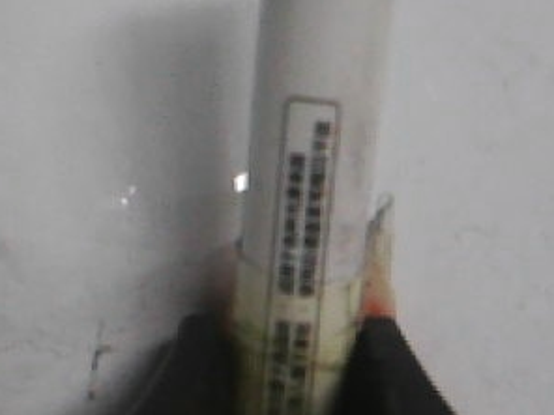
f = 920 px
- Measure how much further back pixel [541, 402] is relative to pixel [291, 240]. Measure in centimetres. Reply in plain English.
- by 5.6 centimeters
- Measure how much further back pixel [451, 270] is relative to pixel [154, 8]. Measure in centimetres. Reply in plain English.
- by 2.1 centimeters
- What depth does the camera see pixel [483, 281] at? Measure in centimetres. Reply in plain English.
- I'd say 15.3 centimeters.
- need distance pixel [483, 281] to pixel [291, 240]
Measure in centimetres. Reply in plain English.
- Somewhere around 6.0 centimeters.
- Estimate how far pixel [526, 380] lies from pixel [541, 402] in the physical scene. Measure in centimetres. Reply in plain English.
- My estimate is 0.5 centimeters.
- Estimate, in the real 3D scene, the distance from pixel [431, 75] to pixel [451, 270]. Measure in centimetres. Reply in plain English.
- Close to 3.2 centimeters.
